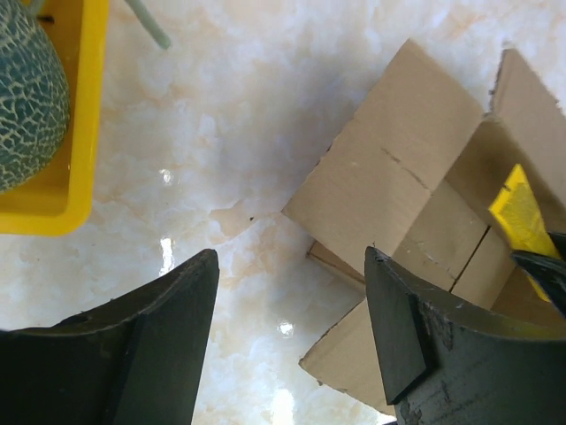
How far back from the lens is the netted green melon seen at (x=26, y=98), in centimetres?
15.3

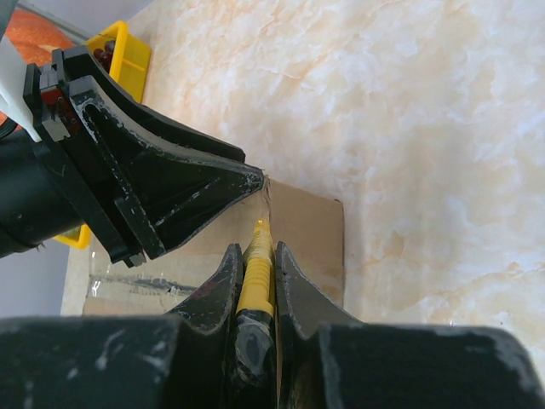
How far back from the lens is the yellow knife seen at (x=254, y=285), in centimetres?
9.6

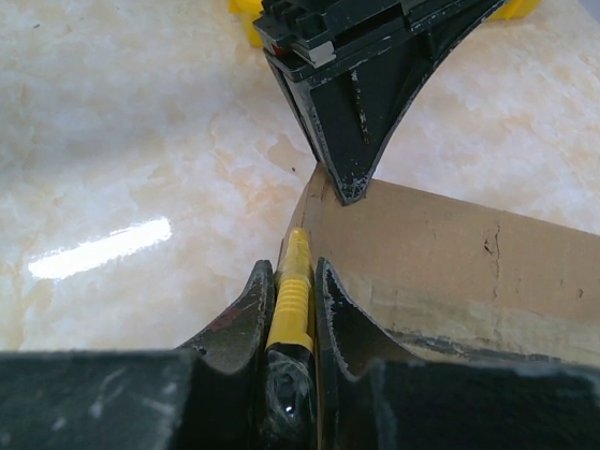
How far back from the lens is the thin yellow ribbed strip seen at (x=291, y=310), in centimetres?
9.9

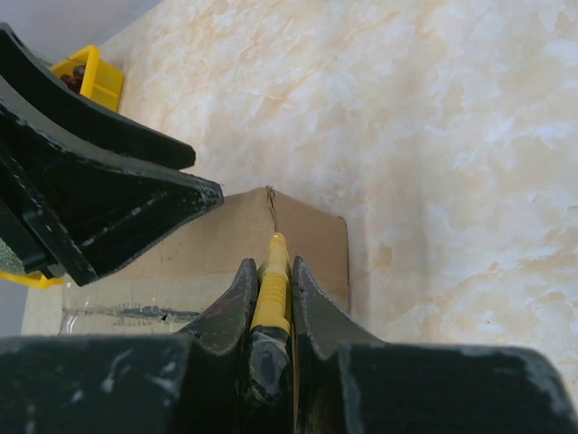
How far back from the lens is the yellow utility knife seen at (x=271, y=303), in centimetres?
9.6

